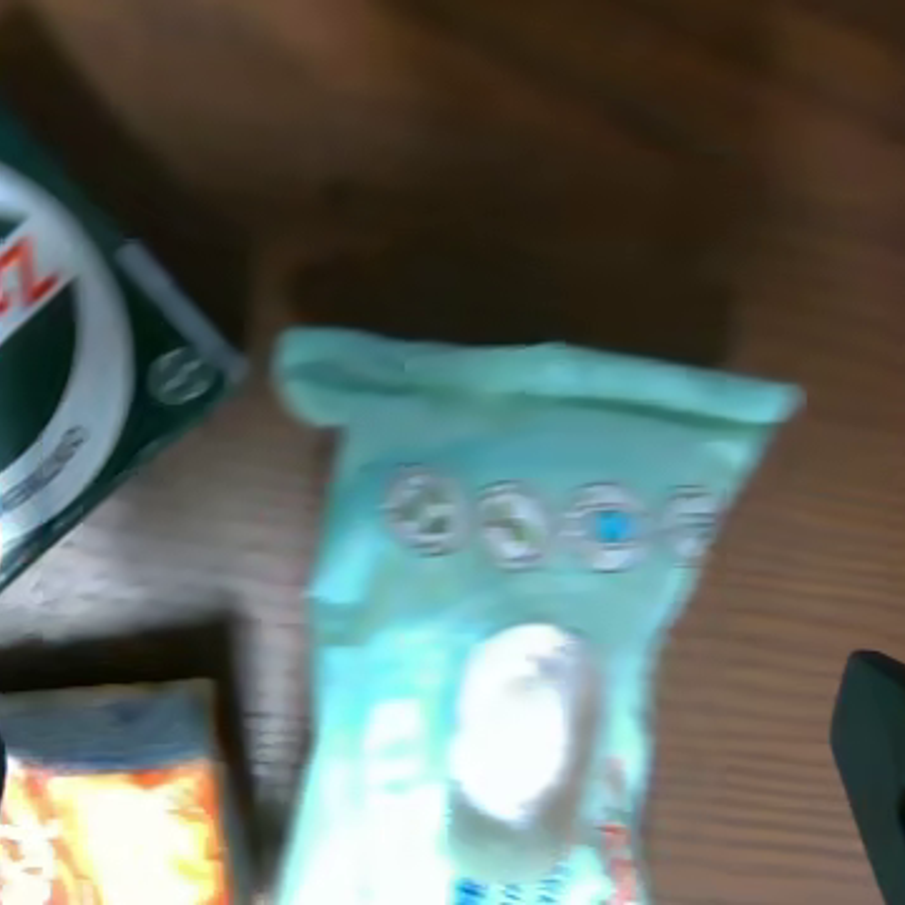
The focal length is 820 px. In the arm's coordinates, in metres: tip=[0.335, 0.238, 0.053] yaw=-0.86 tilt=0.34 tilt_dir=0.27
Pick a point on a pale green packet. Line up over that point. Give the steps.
Pale green packet: at (519, 627)
Going straight down, the gripper lands at: (363, 642)
Error right in the image: about 0.025 m
Error up in the image: about 0.002 m
Image right, in the arm's axes = (cos(yaw), sin(yaw)) = (cos(-0.86), sin(-0.86)) = (0.652, -0.758)
Image up, in the arm's axes = (-sin(yaw), cos(yaw)) = (0.758, 0.652)
Move = error right * image right + error up * image up = 0.025 * (0.652, -0.758) + 0.002 * (0.758, 0.652) = (0.018, -0.018) m
Target = tip + move = (0.335, 0.238) + (0.018, -0.018) = (0.353, 0.220) m
Length of the move = sqrt(0.018^2 + (-0.018)^2) = 0.025 m
Already lined up (within 0.02 m)? 0.025 >= 0.02, so no
